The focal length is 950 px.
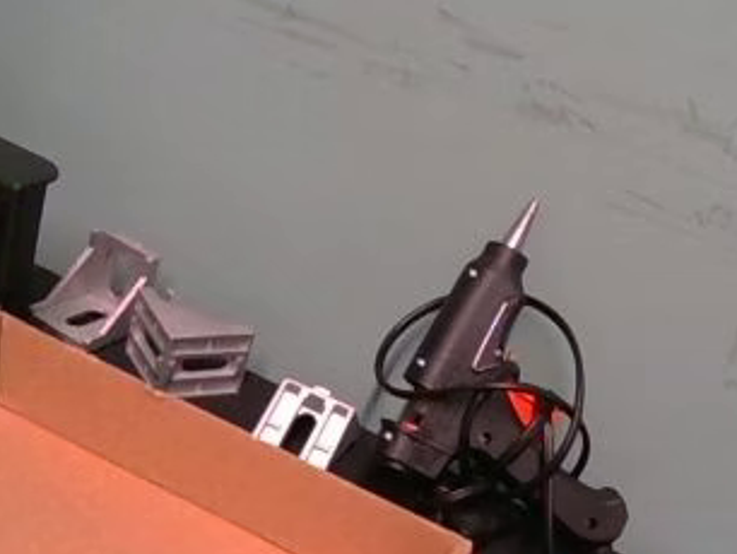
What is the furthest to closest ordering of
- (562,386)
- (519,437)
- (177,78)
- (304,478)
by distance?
(177,78), (562,386), (519,437), (304,478)

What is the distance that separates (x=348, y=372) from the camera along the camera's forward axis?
1.490 feet

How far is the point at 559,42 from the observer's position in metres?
0.378

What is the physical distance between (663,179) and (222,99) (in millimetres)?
199

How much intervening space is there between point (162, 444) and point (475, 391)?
119 millimetres

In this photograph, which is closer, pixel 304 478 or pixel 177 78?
pixel 304 478

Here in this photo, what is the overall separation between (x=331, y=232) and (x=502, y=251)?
0.090 meters

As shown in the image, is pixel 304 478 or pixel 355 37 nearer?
pixel 304 478

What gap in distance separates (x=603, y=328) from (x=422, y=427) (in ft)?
0.300

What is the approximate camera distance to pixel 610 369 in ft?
1.313

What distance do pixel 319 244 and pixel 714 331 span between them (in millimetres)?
180

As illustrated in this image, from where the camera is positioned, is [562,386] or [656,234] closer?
[656,234]

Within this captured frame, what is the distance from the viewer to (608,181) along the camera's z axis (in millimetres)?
383

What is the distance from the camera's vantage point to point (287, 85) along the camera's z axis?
431 millimetres

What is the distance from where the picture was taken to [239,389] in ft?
1.467

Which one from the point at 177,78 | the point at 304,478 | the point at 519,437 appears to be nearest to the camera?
the point at 304,478

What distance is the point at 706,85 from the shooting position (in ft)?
1.178

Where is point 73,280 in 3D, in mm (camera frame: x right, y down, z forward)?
(-135, 3, 463)

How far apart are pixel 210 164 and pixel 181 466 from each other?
15.5cm

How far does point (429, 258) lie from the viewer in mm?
423

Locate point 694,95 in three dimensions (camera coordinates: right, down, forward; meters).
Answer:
(0.126, -0.070, 0.361)

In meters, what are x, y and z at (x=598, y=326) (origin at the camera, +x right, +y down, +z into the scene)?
(0.098, 0.021, 0.398)

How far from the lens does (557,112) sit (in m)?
0.385
